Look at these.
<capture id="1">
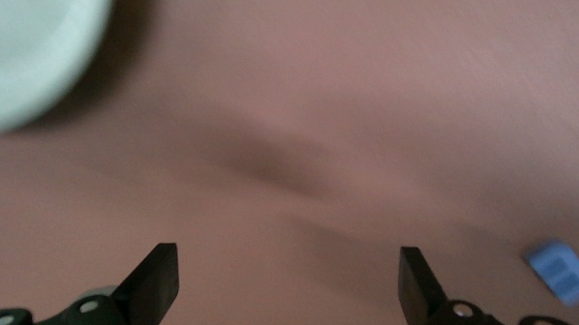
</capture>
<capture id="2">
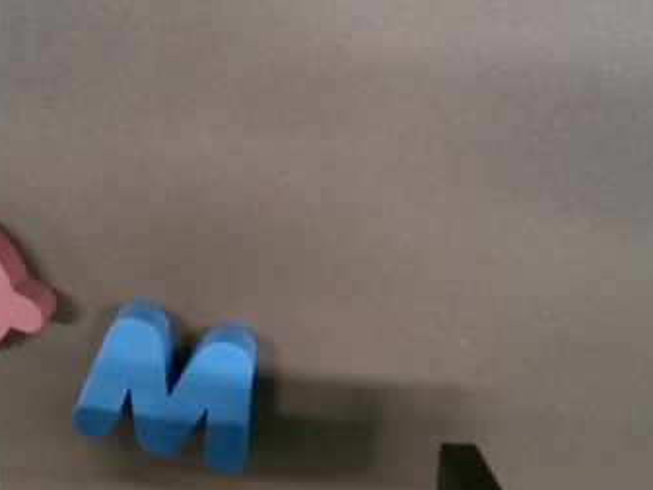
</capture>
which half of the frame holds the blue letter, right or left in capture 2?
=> left
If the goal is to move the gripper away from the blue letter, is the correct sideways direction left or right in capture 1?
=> left
